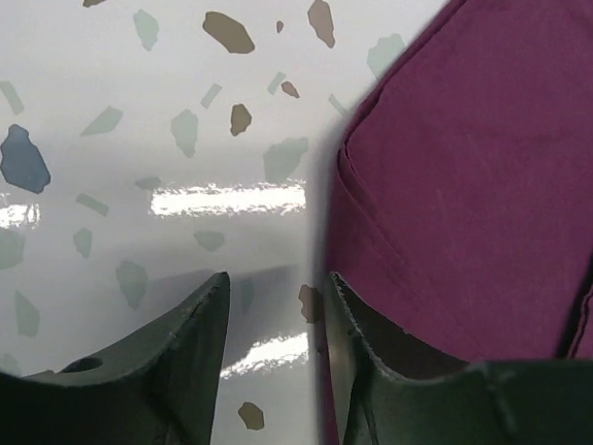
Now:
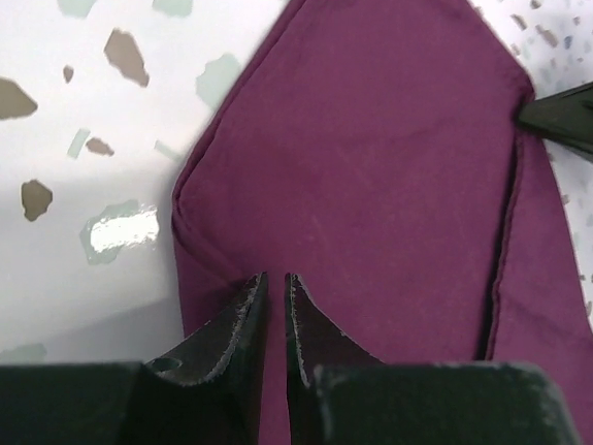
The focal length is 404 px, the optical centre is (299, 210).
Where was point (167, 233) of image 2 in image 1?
[324, 172]
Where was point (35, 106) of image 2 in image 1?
[253, 47]
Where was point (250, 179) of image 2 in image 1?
[397, 142]
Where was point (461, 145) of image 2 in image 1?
[577, 158]
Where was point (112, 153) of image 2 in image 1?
[298, 97]
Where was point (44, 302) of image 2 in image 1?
[231, 201]
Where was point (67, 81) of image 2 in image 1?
[278, 32]
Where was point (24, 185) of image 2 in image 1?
[234, 106]
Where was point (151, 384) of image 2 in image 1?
on the gripper
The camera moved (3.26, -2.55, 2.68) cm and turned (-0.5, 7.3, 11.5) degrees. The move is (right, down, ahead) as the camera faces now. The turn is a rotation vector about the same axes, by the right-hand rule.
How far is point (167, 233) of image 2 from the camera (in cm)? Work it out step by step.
Same point in image 1: (324, 172)
Lens distortion: small
With the camera's turn undone = (324, 172) rotated by (0.5, -7.3, -11.5) degrees = (264, 169)
Shift in x = 264 - 167 = 97 px
Pixels from centre = 264 - 299 = -35 px
Depth = (focal length * move right - pixels from centre * move ahead) / shift = (404 * 3.26 - (-35) * 2.68) / 97 = (1317.04 - (-93.8)) / 97 = 1410.84 / 97 = 14.5 cm
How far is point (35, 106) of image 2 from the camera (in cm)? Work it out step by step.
Same point in image 1: (253, 47)
Lens distortion: small
With the camera's turn undone = (253, 47) rotated by (0.5, -7.3, -11.5) degrees = (167, 56)
Shift in x = 167 - 35 = 132 px
Pixels from centre = 167 - 299 = -132 px
Depth = (focal length * move right - pixels from centre * move ahead) / shift = (404 * 3.26 - (-132) * 2.68) / 132 = (1317.04 - (-353.76)) / 132 = 1670.8 / 132 = 12.7 cm
